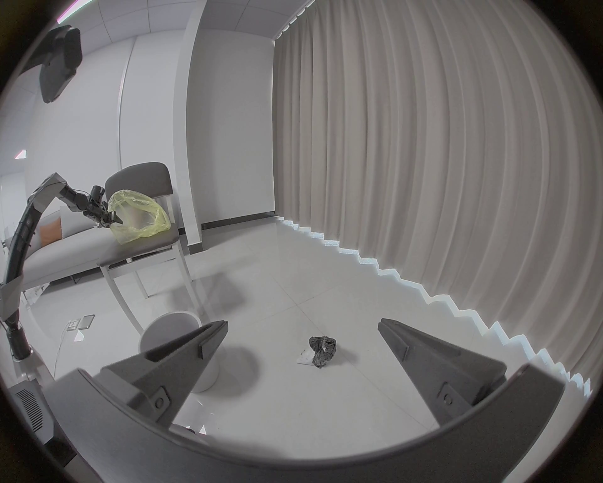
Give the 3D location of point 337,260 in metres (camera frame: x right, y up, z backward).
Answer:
(0.289, -0.140, -1.280)

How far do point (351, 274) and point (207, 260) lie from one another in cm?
117.9

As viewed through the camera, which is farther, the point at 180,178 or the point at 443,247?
the point at 180,178

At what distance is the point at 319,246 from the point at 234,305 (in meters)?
0.933

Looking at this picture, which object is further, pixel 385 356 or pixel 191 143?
pixel 191 143

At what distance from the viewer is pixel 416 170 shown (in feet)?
2.571

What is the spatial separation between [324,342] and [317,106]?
1782mm

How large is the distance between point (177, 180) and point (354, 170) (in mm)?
1446

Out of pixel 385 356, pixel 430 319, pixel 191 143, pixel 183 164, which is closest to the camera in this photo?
pixel 385 356

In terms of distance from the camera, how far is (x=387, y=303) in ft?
2.682

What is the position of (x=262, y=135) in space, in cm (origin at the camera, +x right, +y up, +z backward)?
(-54.1, 148.8, -200.0)

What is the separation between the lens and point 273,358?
56.3 cm

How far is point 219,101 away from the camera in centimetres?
152.6

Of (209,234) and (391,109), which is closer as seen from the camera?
(391,109)

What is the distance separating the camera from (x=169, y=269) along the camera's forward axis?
1127mm

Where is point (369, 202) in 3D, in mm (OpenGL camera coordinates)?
(470, 276, -1067)

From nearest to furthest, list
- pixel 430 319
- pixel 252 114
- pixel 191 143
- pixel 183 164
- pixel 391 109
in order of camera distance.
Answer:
pixel 430 319, pixel 391 109, pixel 183 164, pixel 191 143, pixel 252 114

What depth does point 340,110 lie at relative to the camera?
110.6 cm

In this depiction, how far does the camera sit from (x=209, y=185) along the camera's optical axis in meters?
1.859

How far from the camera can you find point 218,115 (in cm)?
159.7

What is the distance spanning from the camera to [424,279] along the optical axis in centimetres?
84.8

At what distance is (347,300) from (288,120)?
198.5 centimetres

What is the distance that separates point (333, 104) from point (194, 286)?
1.752m
